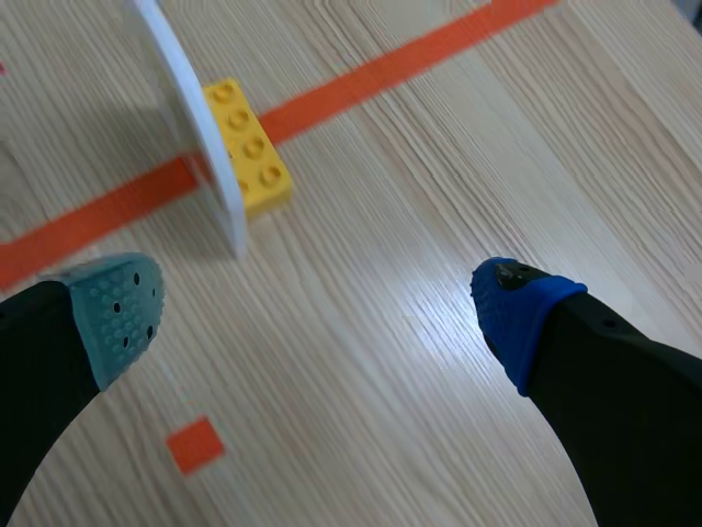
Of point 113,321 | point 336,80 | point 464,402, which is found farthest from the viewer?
point 336,80

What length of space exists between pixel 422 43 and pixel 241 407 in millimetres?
230

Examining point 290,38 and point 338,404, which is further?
point 290,38

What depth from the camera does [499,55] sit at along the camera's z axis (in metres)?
0.266

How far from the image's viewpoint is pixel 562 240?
245 mm

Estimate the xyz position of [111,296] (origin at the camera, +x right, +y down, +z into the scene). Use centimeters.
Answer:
(-5.6, 0.8, 9.7)

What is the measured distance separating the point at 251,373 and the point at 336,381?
0.041 m

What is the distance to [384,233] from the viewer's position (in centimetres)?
23.1

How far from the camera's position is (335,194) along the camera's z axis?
0.759 ft

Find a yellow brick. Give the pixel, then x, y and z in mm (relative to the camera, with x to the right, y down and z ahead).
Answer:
(250, 159), at (-51, -48, 202)

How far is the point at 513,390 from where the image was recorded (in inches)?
8.77

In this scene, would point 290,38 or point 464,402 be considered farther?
point 290,38

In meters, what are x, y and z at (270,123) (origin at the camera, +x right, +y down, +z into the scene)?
(-0.048, -0.075, 0.234)

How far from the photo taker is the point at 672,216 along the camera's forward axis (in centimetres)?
25.9

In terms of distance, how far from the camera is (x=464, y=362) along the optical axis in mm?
223

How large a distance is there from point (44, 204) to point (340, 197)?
147mm

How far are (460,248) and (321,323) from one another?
0.085 metres

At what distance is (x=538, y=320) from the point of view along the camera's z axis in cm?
9.2
